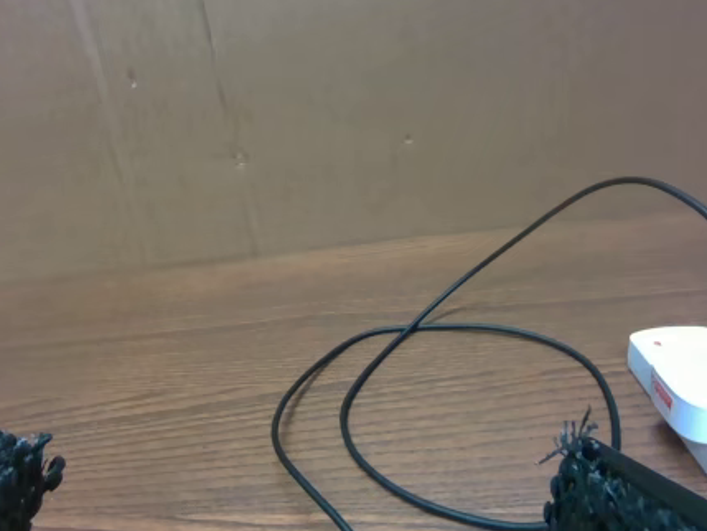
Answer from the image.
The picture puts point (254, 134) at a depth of 23 in.
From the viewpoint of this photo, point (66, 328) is 22 in away.
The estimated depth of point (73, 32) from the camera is 22 in.
